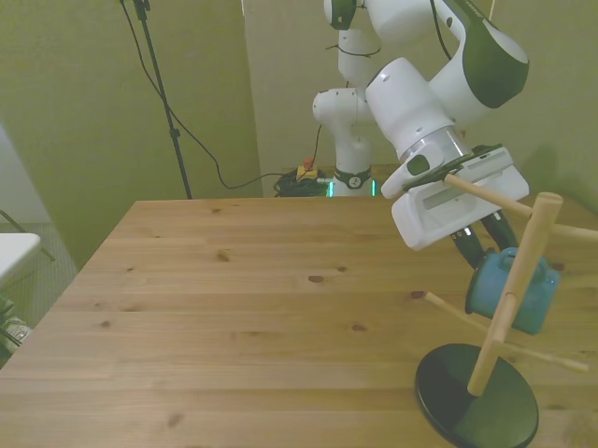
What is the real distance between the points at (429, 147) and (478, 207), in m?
0.102
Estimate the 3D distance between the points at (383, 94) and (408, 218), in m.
0.181
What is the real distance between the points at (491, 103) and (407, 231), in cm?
21.8
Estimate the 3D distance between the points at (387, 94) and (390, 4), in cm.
23.6
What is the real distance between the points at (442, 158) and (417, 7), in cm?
29.1
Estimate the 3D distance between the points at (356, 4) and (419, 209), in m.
0.528
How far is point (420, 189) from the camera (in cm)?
46.8
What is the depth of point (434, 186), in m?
0.477
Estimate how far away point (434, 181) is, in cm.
47.4
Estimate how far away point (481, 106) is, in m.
0.513
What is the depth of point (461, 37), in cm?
52.5
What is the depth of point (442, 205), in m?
0.472
